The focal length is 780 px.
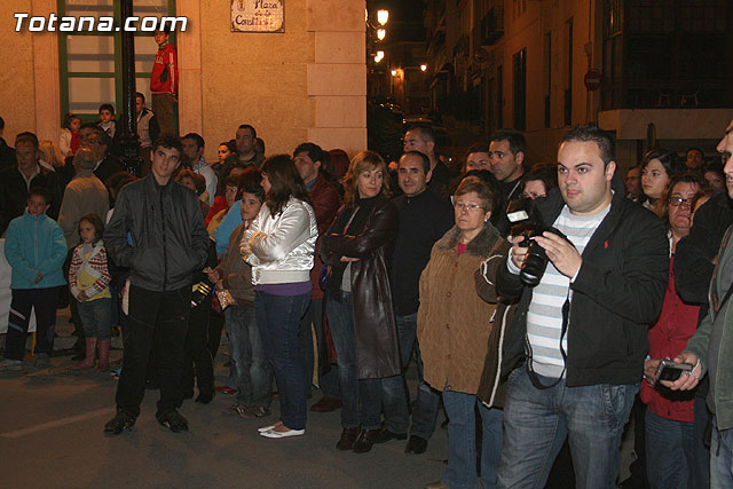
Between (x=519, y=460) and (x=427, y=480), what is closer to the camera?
(x=519, y=460)

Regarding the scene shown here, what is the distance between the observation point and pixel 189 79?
12.1 m

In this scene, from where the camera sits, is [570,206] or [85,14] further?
[85,14]

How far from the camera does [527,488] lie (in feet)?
12.5

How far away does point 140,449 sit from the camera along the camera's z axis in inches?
235

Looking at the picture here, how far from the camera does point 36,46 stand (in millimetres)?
12117

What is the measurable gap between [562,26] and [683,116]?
6.86 m

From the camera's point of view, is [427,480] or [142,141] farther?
[142,141]

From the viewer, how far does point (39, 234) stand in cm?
838

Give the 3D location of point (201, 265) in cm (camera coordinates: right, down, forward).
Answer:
(-137, 17, 647)

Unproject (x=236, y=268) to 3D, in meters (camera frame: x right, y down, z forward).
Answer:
(-1.15, 0.21, 6.92)

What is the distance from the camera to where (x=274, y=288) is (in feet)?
19.9

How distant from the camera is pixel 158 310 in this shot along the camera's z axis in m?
6.32

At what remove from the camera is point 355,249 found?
585cm

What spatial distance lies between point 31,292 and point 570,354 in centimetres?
662

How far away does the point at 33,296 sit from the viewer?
838cm

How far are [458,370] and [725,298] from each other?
1.99 m

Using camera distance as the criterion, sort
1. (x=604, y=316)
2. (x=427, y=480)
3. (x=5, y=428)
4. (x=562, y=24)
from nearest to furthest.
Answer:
(x=604, y=316), (x=427, y=480), (x=5, y=428), (x=562, y=24)

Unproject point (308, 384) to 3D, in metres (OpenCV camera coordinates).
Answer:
(-0.54, 1.29, 7.23)

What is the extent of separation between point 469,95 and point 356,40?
40951mm

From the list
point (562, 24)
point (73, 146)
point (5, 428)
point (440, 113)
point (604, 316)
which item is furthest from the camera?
point (440, 113)

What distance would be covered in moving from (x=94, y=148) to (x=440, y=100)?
53.3 metres

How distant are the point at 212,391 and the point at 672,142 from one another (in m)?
20.7
